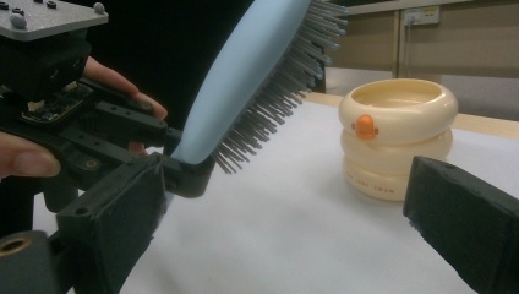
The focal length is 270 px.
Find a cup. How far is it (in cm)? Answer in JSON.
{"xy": [397, 112], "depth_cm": 22.6}
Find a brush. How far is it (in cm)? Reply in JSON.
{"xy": [266, 70], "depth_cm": 12.0}
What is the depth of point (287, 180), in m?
0.338
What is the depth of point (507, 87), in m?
1.396
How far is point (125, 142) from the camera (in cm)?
19.6
